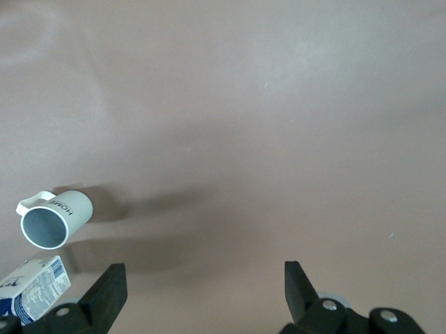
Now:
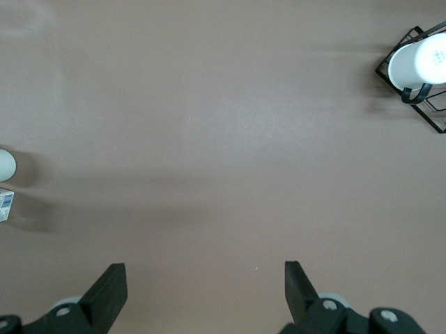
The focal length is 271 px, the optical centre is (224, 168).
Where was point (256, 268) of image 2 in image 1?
[391, 235]
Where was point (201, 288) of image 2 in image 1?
[331, 272]
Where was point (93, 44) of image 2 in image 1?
[121, 31]
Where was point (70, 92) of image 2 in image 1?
[116, 102]
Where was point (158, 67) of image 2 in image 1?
[209, 32]
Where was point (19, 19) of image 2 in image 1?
[29, 34]
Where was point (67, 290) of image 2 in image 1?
[188, 310]
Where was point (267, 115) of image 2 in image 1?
[366, 46]
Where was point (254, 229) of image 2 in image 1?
[379, 193]
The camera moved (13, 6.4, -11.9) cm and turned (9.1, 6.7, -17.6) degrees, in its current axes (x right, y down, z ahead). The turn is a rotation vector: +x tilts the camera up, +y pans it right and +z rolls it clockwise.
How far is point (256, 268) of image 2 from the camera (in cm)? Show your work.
Same point in image 1: (391, 235)
Lens distortion: small
Without the rotation = (391, 235) rotated by (-9.1, -6.7, 17.6) degrees = (326, 321)
Parallax in x = 326 − 256 = 70 px
Pixels from centre = 326 − 224 = 102 px
Depth = (focal length × move right − pixels from centre × move ahead) ÷ parallax = (271 × 13 − 102 × (-11.9)) ÷ 70 = (3523 − (-1213.8)) ÷ 70 = 4736.8 ÷ 70 = 67.7 cm
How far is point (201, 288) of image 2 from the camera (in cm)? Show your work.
Same point in image 1: (331, 272)
Lens distortion: small
Without the rotation = (331, 272) rotated by (-9.1, -6.7, 17.6) degrees = (259, 345)
Parallax in x = 259 − 201 = 58 px
Pixels from centre = 259 − 224 = 35 px
Depth = (focal length × move right − pixels from centre × move ahead) ÷ parallax = (271 × 13 − 35 × (-11.9)) ÷ 58 = (3523 − (-416.5)) ÷ 58 = 3939.5 ÷ 58 = 67.9 cm
